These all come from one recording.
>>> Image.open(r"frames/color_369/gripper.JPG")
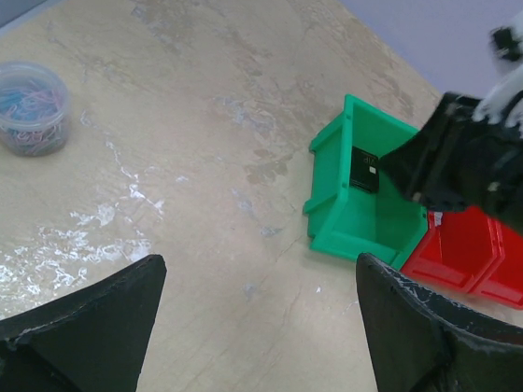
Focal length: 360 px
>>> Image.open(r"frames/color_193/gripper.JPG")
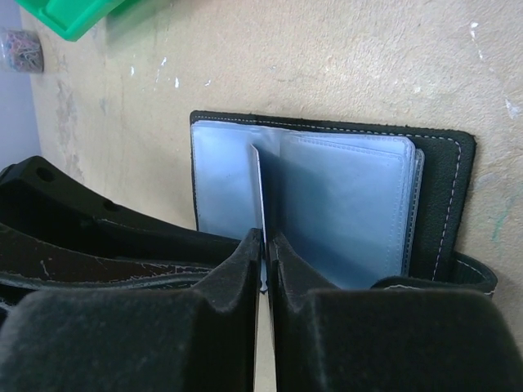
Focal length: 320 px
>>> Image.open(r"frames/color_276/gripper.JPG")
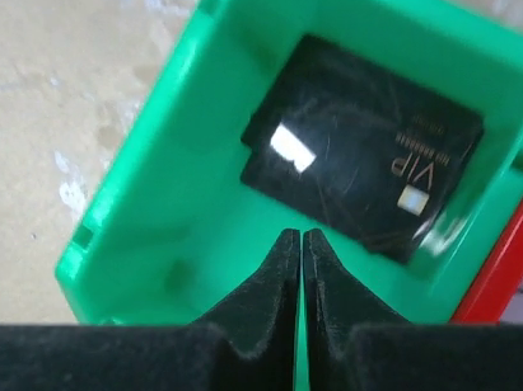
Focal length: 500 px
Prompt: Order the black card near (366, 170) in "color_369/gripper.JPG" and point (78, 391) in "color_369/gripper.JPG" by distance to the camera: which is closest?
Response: Point (78, 391) in "color_369/gripper.JPG" is closest.

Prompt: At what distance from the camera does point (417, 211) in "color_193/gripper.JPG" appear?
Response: The camera is 11.4cm from point (417, 211) in "color_193/gripper.JPG".

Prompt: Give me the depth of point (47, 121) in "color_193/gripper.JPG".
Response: 51.3cm, roughly.

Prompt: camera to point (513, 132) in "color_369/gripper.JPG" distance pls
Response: 28.8cm from the camera.

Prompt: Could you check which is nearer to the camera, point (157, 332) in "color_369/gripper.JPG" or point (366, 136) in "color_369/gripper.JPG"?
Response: That would be point (157, 332) in "color_369/gripper.JPG".

